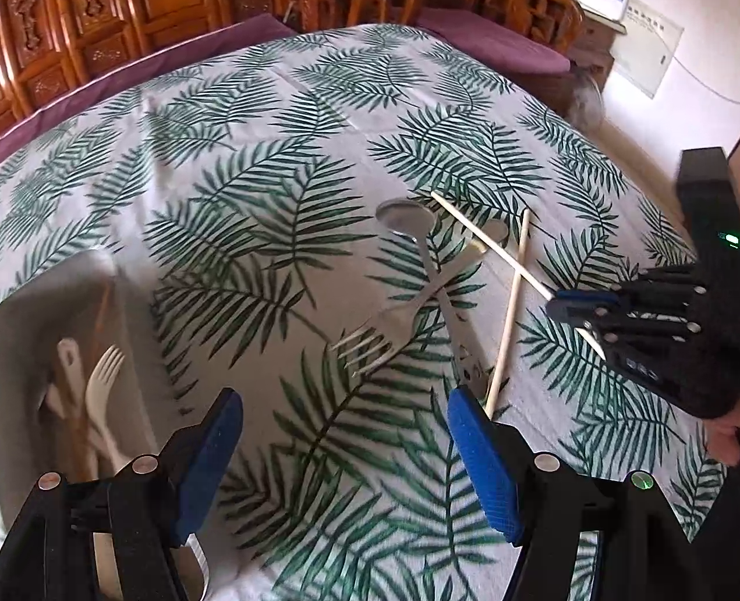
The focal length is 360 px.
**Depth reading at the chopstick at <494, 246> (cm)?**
25.7

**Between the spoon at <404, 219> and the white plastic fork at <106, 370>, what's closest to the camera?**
white plastic fork

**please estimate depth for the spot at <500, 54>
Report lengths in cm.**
74.4

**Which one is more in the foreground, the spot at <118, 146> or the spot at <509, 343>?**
spot at <509, 343>

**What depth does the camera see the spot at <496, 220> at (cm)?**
27.1

